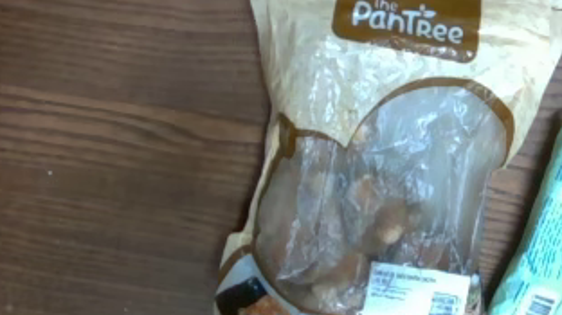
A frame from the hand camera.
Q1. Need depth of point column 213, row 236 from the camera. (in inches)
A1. I'd say 12.6 in.

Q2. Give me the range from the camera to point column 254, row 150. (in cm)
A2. Depth: 31.5 cm.

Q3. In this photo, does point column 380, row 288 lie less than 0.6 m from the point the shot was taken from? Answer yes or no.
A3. yes

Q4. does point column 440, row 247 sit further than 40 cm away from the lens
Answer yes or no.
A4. no

